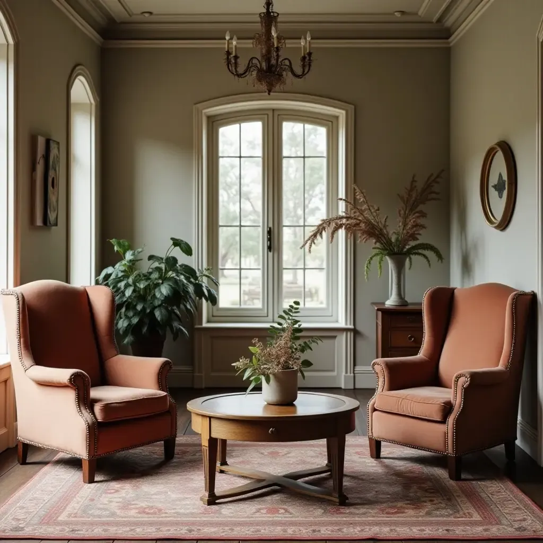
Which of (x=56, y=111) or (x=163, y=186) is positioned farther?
(x=163, y=186)

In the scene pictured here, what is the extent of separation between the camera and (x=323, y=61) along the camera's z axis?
627 cm

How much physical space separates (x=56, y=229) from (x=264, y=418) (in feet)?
8.43

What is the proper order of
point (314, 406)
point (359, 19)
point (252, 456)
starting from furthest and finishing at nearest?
point (359, 19)
point (252, 456)
point (314, 406)

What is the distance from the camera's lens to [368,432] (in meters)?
4.27

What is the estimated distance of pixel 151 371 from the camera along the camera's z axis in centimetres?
425

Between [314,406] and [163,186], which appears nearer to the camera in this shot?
[314,406]

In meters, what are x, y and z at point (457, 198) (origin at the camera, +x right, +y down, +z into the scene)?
(1.58, -0.62, 6.05)

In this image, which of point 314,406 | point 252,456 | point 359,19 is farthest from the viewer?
point 359,19

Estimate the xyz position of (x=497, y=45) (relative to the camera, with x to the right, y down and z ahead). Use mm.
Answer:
(1574, -1574, 4969)

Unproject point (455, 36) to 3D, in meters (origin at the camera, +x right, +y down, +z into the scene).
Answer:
(1.57, -2.00, 6.06)

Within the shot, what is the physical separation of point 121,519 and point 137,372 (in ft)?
3.93

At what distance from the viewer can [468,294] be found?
4.60 m

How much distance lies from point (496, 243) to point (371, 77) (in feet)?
6.89

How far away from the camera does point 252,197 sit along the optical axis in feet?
21.4

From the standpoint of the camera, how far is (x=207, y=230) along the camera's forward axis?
21.2 ft

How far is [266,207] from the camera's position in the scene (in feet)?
21.3

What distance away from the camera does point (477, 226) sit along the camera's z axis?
5.49 meters

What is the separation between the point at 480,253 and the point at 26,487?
3.56m

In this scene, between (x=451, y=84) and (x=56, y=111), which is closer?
(x=56, y=111)

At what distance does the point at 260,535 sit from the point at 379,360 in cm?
157

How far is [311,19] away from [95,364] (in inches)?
138

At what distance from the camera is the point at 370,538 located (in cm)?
303
